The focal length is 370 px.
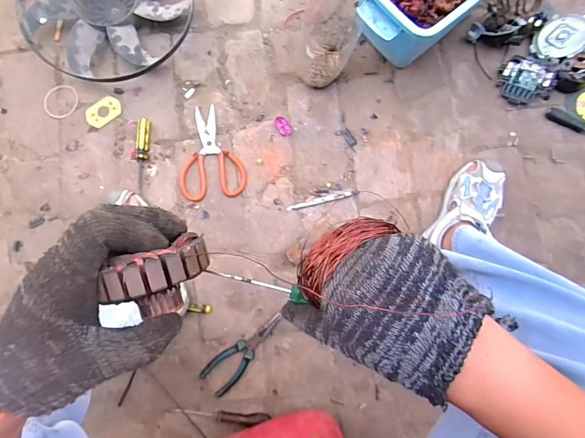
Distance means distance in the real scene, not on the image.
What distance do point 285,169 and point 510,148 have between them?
0.469 m

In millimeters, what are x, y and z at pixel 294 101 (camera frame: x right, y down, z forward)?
(4, -246, 782)

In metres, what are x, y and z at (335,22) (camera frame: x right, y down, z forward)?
(0.092, -0.416, 0.790)

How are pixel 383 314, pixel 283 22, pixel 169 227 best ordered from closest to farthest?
1. pixel 383 314
2. pixel 169 227
3. pixel 283 22

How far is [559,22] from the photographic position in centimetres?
75.4

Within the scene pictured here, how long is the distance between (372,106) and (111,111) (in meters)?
0.539

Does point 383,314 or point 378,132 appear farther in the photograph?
point 378,132

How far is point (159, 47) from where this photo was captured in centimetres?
79.6

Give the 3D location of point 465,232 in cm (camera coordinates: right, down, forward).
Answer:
(26.6, 2.1, 57.7)

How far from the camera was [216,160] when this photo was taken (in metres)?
0.761

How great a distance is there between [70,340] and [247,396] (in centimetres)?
56.7

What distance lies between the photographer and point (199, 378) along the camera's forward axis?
0.721 metres

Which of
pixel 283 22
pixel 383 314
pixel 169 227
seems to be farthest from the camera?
pixel 283 22

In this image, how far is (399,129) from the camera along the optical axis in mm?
777

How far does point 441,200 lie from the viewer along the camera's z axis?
0.753 meters

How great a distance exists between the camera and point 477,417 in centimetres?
21.2

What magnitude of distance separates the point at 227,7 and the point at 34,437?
0.809 meters

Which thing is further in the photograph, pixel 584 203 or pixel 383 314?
pixel 584 203

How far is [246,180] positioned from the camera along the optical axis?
2.486ft

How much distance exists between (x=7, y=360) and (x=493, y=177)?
75.3cm

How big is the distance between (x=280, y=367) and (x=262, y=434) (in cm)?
13.4

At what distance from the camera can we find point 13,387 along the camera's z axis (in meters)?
0.209

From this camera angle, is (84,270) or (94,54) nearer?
(84,270)
